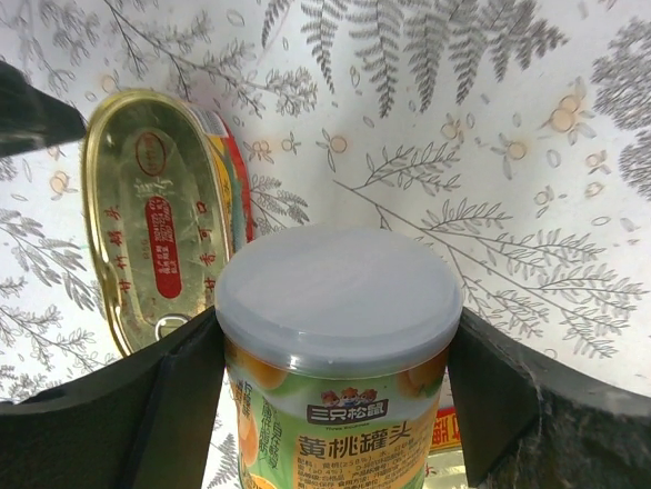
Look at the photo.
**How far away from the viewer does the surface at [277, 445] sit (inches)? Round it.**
Its depth is about 5 inches.

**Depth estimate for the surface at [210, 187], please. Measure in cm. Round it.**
Approximately 20 centimeters.

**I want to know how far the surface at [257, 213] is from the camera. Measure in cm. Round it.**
Looks like 24 centimeters.

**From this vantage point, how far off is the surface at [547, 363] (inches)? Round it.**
Maybe 4 inches.

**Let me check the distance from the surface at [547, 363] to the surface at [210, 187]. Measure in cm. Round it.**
approx 16 centimeters

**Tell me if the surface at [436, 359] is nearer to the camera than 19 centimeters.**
yep

